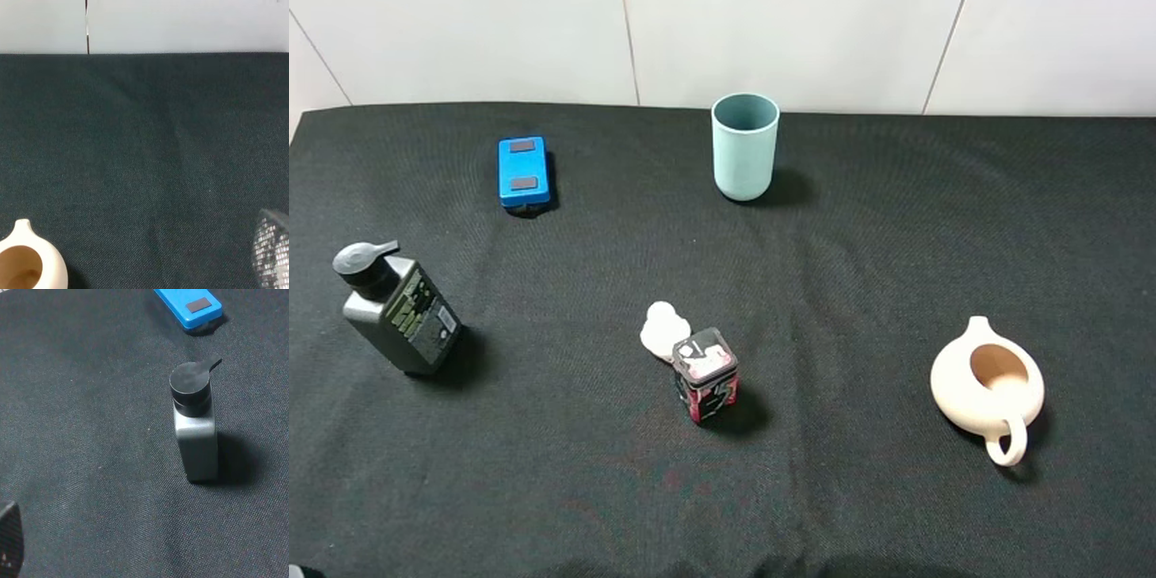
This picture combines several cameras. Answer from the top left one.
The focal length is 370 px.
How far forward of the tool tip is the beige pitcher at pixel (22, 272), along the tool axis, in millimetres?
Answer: 190
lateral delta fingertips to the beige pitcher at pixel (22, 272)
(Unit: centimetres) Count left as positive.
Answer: 8
